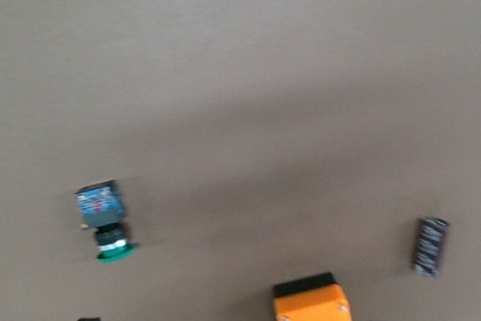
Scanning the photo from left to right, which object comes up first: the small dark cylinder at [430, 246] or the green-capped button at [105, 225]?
the green-capped button

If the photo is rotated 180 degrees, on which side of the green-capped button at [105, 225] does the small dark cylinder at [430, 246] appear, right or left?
left

